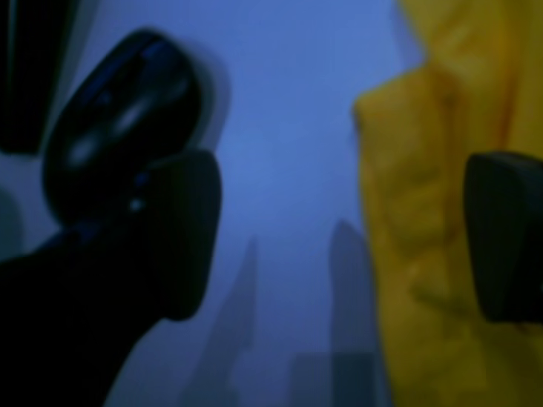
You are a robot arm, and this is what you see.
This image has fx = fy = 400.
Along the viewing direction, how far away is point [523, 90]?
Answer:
Around 0.12 metres
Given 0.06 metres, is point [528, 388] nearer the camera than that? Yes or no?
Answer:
No
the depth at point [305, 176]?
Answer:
Around 0.18 metres
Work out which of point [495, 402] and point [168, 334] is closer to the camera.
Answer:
Point [495, 402]
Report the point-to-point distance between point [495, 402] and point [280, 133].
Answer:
Around 0.14 metres
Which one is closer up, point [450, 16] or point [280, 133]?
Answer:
Point [450, 16]
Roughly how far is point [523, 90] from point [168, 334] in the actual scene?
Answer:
Around 0.21 metres
